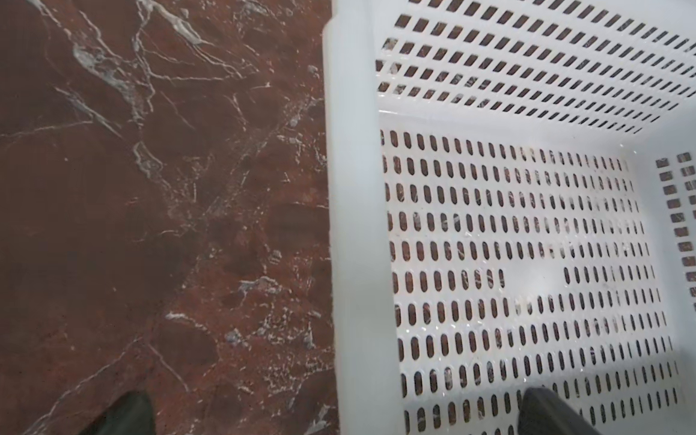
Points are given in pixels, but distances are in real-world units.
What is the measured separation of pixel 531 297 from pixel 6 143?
28.7 centimetres

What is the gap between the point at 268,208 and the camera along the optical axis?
209mm

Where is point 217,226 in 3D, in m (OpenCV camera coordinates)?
(-0.064, 0.003, 0.197)

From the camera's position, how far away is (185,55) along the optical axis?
0.671ft

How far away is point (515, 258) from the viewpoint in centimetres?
26.3

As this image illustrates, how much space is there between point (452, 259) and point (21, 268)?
0.210 metres

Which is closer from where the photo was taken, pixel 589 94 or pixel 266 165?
pixel 266 165

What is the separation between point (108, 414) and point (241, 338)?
0.109 meters

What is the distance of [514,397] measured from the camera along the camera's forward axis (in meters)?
0.243

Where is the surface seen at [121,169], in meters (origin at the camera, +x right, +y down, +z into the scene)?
(-0.105, -0.021, 0.183)

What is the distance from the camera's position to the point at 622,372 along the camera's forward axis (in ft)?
0.926

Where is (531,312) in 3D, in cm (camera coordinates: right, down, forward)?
(11.3, 5.4, 26.2)

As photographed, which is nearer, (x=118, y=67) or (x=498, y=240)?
(x=118, y=67)

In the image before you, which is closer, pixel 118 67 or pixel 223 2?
pixel 118 67

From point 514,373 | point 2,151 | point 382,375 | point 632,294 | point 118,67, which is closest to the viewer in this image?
point 382,375

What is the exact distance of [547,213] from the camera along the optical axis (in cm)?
28.4

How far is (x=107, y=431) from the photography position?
0.265 feet

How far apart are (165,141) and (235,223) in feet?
0.167

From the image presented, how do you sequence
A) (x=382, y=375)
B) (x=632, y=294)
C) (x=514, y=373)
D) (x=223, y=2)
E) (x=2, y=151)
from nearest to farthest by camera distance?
(x=382, y=375) → (x=2, y=151) → (x=223, y=2) → (x=514, y=373) → (x=632, y=294)

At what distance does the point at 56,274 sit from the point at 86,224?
2.2cm

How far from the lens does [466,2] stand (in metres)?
0.185

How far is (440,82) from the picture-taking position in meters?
0.232

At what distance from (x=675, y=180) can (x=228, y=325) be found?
1.090 ft
